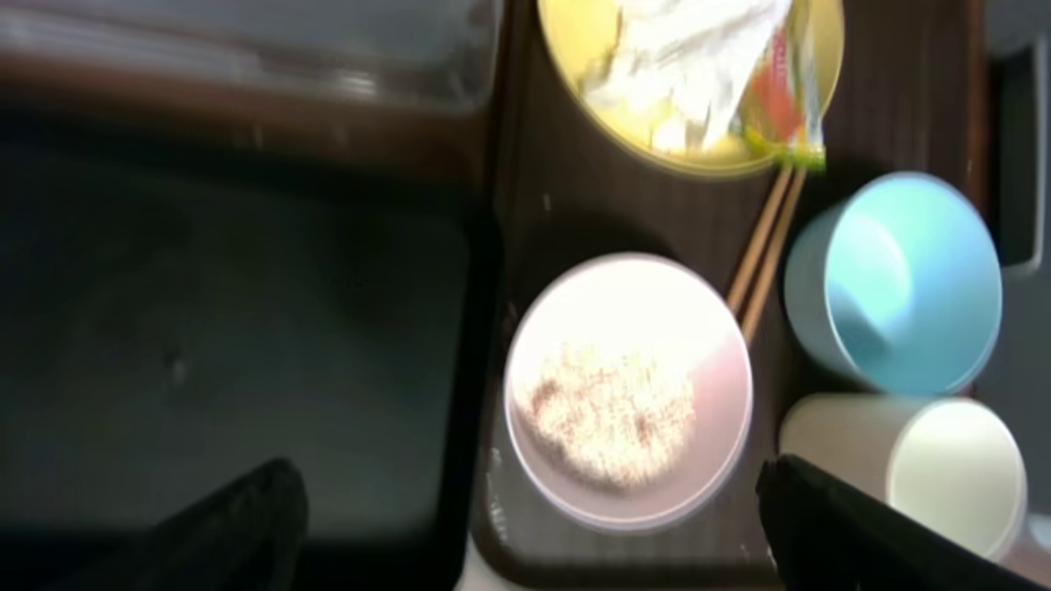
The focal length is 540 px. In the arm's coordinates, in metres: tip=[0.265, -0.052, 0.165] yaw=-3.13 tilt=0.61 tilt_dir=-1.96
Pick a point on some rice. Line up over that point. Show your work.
Rice: pixel (608, 404)
Spot straight below the gripper: (434, 397)
Gap right in the picture ~ 0.084 m
Gap up in the picture ~ -0.003 m
Picture right, in the arm's axes = (cos(yaw), sin(yaw)) = (cos(-3.13), sin(-3.13)) = (-1.000, -0.012)
Picture up, in the arm's axes = (-sin(yaw), cos(yaw)) = (0.012, -1.000)
Move = gap right * picture right + gap up * picture up = 0.084 * (-1.000, -0.012) + (-0.003) * (0.012, -1.000) = (-0.084, 0.002) m
New position = tip + move = (0.265, -0.052) + (-0.084, 0.002) = (0.181, -0.050) m
Length of the move = sqrt((-0.084)**2 + 0.002**2) = 0.084 m
Lined up before moving (within 0.02 m)? 0.084 >= 0.02, so no
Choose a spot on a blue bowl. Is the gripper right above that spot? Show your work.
Blue bowl: pixel (892, 273)
Spot straight below the gripper: (434, 397)
Gap right in the picture ~ 0.275 m
Gap up in the picture ~ 0.073 m
Picture right, in the arm's axes = (cos(yaw), sin(yaw)) = (cos(-3.13), sin(-3.13)) = (-1.000, -0.012)
Picture up, in the arm's axes = (-sin(yaw), cos(yaw)) = (0.012, -1.000)
Move = gap right * picture right + gap up * picture up = 0.275 * (-1.000, -0.012) + 0.073 * (0.012, -1.000) = (-0.274, -0.076) m
New position = tip + move = (0.265, -0.052) + (-0.274, -0.076) = (-0.009, -0.128) m
Length of the move = sqrt((-0.274)**2 + (-0.076)**2) = 0.284 m
Lined up (within 0.02 m)? 0.284 >= 0.02, so no
